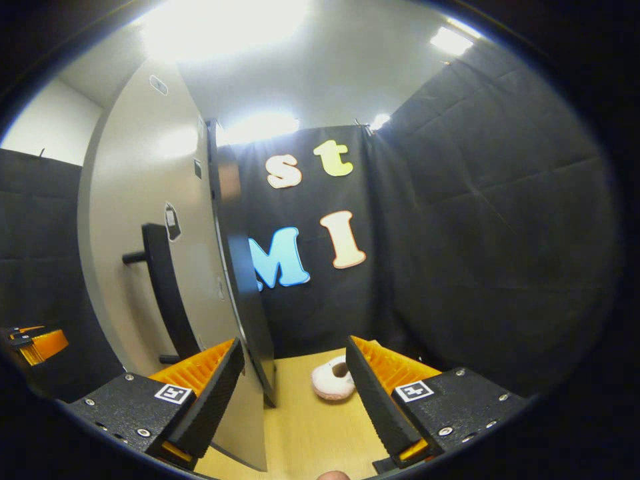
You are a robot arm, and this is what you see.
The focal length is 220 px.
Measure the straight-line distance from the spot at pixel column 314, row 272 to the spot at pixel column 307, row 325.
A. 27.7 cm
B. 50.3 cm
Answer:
A
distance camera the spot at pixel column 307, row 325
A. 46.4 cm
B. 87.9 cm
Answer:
B
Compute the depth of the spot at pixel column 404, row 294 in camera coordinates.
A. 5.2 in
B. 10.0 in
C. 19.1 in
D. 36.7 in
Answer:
D
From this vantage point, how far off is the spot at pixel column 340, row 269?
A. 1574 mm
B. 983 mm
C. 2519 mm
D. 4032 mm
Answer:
B
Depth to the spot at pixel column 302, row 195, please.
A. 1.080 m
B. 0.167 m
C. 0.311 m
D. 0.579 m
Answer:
A
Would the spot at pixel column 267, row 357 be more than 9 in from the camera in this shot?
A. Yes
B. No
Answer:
A
